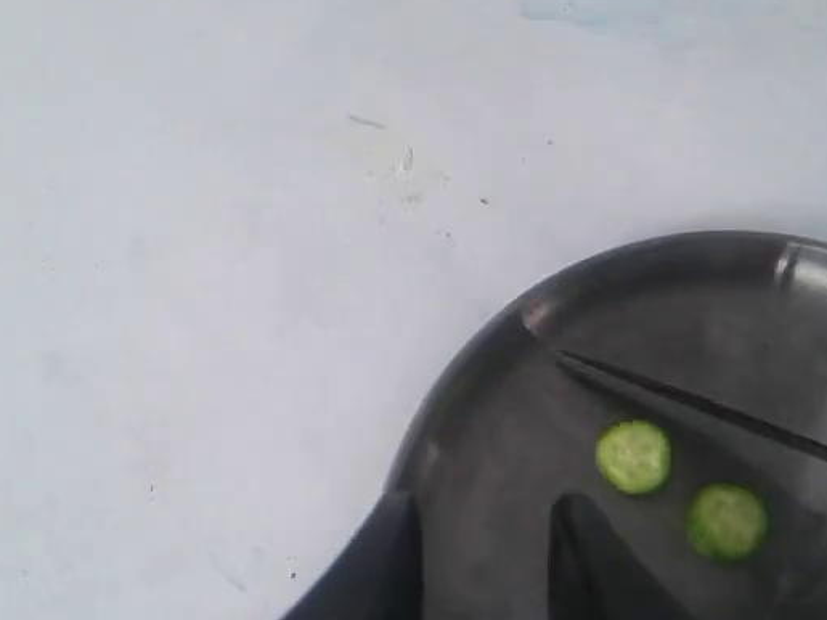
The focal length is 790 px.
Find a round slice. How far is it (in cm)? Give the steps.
Location: (633, 448)
Endpoints: (596, 457), (670, 457)
Size in pixels = 670 − 596 = 74 px
True size ≈ 2.4 cm
Depth = focal length × true size / size in pixels = 790 × 2.4 / 74 = 25.6 cm
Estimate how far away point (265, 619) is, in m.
0.239
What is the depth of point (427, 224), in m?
0.298
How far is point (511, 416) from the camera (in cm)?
26.7
